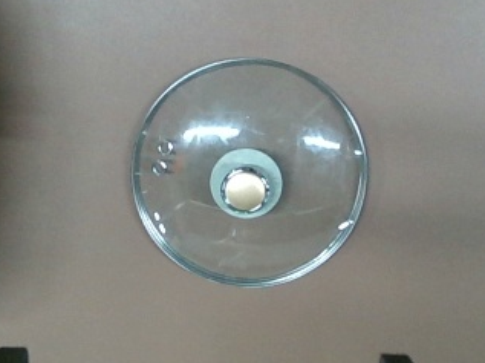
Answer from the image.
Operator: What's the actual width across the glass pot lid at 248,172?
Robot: About 24.4 cm.
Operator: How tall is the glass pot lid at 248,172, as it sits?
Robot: About 5.3 cm.
